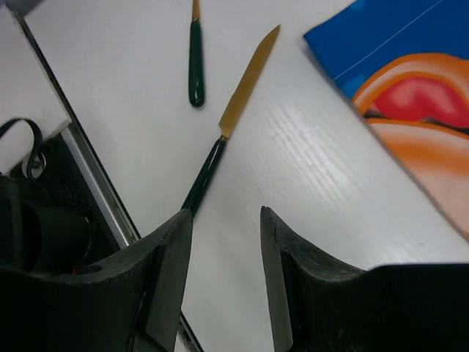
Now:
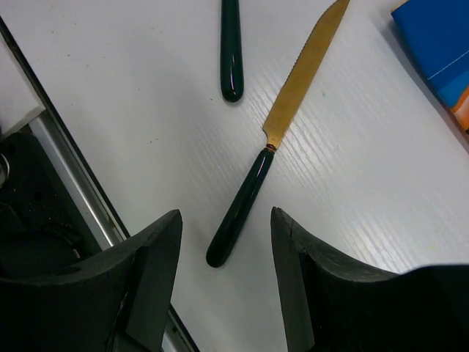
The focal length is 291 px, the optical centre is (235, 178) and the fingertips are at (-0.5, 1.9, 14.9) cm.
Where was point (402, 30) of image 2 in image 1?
[313, 47]
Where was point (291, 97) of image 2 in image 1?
[238, 102]
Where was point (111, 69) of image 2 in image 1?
[116, 91]
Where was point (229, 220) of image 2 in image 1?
[195, 190]
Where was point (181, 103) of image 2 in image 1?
[162, 110]
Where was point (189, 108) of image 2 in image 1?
[168, 114]
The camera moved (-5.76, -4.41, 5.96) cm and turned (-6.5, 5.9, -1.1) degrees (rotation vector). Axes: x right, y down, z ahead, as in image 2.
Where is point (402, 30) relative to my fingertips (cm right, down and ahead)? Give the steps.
In image 1: (313, 47)
Lens distortion: small
Without the rotation = (313, 47) rotated by (6.5, -5.9, 1.1) degrees = (288, 10)
Parallax in x = 288 - 402 = -114 px
Pixels from centre = 288 - 235 = 53 px
Depth = (focal length * move right - pixels from centre * move ahead) / parallax = (291 * (-5.76) - 53 * 5.96) / (-114) = (-1676.16 - 315.88) / (-114) = -1992.04 / (-114) = 17.5 cm
Right of the camera: about 10.2 cm
Down from the camera: about -9.0 cm
Offset = (right, down, depth) - fingertips = (10.2, -9.0, 17.5) - (-0.5, 1.9, 14.9) = (10.7, -10.9, 2.6) cm
Is that point where the fingertips would close? no
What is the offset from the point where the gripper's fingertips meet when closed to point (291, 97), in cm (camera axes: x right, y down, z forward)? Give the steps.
In image 1: (238, 102)
Lens distortion: small
Without the rotation = (238, 102) rotated by (6.5, -5.9, 1.1) degrees = (209, 65)
Parallax in x = 209 - 291 = -82 px
Pixels from centre = 209 - 235 = -26 px
Depth = (focal length * move right - pixels from centre * move ahead) / parallax = (291 * (-5.76) - (-26) * 5.96) / (-82) = (-1676.16 - (-154.96)) / (-82) = -1521.2 / (-82) = 18.6 cm
Right of the camera = (x - centre x) * depth / focal length = (291 - 235) * 18.6 / 291 = 3.6 cm
Down from the camera = (y - centre y) * depth / focal length = (97 - 178) * 18.6 / 291 = -5.2 cm
Offset = (right, down, depth) - fingertips = (3.6, -5.2, 18.6) - (-0.5, 1.9, 14.9) = (4.1, -7.1, 3.7) cm
Is that point where the fingertips would close? no
